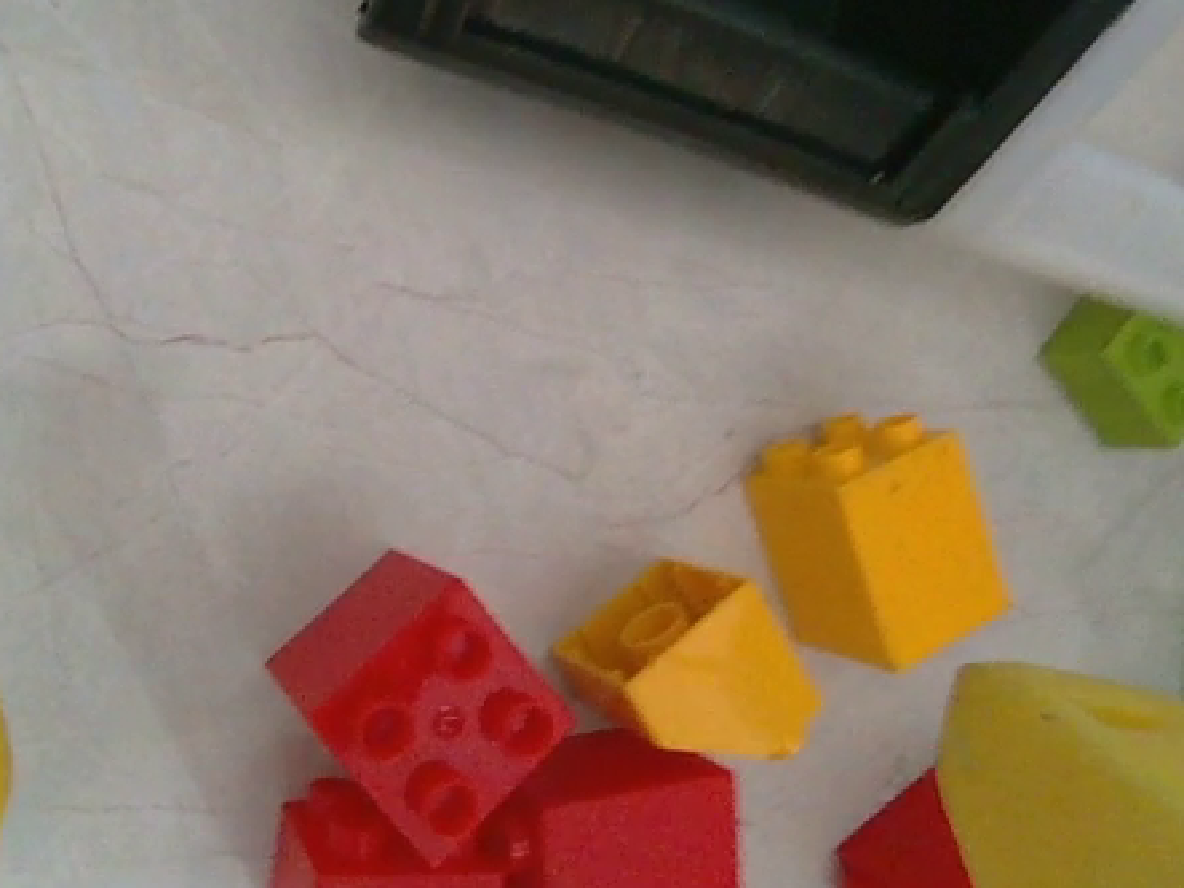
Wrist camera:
Should a gripper that must stay clear of the red lego near <404, 675> avoid moving right from the green brick near <1139, 375>, as seen by the camera?
No.
Would a camera move just long enough to touch the red lego near <404, 675> be too short to touch the green brick near <1139, 375>?
Yes.
Gust hitting the red lego near <404, 675> on its outward-facing side: would it move right or left in the photo?
Right.
Compared with the left side of the image, does the right side show more or less of the green brick near <1139, 375>?
More.
